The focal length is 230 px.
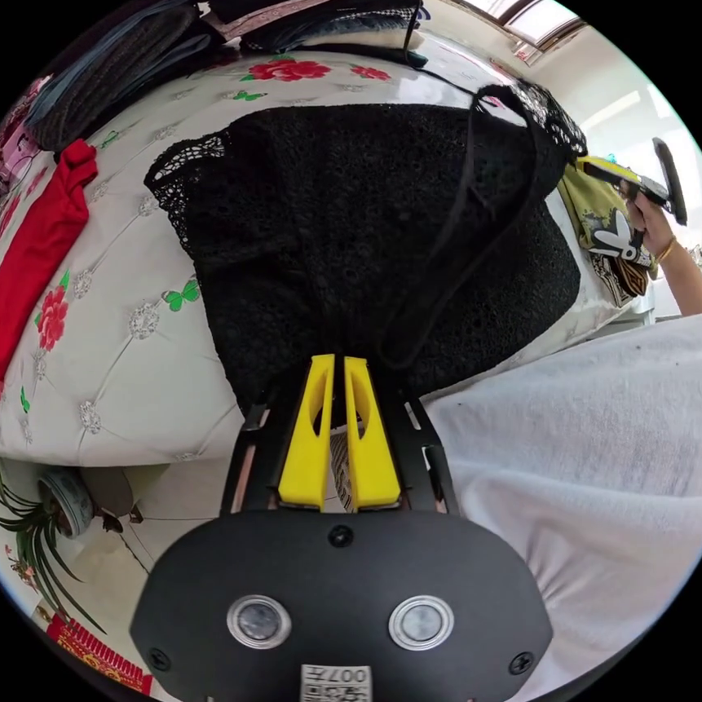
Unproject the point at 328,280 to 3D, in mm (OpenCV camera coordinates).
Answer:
(-17, -53, 170)

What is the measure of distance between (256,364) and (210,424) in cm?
7.7

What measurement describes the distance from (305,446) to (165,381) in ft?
0.57

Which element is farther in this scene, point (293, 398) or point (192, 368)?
point (192, 368)

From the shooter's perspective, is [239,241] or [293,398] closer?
[293,398]

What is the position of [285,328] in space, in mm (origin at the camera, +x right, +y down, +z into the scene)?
(-50, -18, 171)

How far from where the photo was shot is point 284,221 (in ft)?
0.54

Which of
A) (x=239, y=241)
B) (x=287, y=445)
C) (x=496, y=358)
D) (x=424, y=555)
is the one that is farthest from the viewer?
(x=496, y=358)

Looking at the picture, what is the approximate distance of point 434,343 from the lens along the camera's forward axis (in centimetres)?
20.0

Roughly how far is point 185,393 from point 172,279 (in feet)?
0.36

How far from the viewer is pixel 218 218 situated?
5.97 inches

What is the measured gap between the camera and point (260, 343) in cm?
16.7

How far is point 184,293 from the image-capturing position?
17.5 cm

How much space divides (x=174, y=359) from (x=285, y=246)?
0.450 ft

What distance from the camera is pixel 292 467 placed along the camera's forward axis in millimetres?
66

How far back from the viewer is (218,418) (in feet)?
0.58

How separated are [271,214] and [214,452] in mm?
221

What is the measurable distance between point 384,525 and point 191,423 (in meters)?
0.20

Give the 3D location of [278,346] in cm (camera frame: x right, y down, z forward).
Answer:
(-5.5, -0.3, 16.9)

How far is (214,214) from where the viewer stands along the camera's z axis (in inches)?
5.91

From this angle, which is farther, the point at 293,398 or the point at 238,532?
the point at 293,398

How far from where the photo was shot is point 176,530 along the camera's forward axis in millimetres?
752

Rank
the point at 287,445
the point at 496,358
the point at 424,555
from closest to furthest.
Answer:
the point at 424,555
the point at 287,445
the point at 496,358
